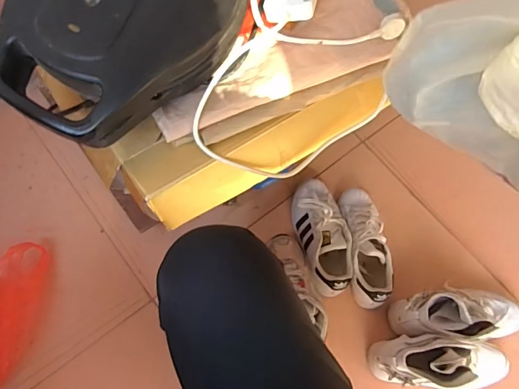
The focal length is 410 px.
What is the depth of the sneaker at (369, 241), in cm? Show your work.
Opposite edges: (357, 188), (377, 308)
True span across the line of sight: about 25.1 cm
Apparent span = sqrt((377 - 357)^2 + (308 - 188)^2) = 122 px
Distance from the camera = focal length * true span / apparent span = 410 * 25.1 / 122 = 84.4 cm
